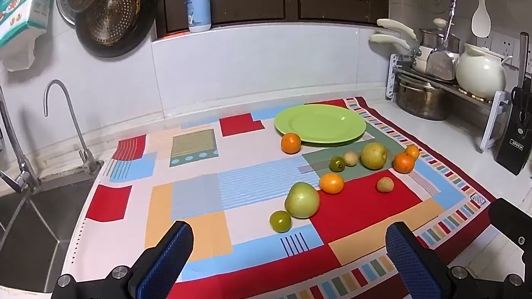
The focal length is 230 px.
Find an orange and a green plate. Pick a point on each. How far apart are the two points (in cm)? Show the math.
Orange: pixel (331, 182), depth ≈ 35.3 cm
Green plate: pixel (318, 124), depth ≈ 57.8 cm
Offset across the image ≈ 12.2 cm
Depth offset = 57.8 - 35.3 = 22.5 cm
Straight-line distance = √(offset across the image² + depth offset²) = √(12.2² + 22.5²) = 25.6 cm
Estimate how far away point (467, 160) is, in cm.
43.4
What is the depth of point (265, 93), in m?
0.63
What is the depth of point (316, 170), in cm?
42.2
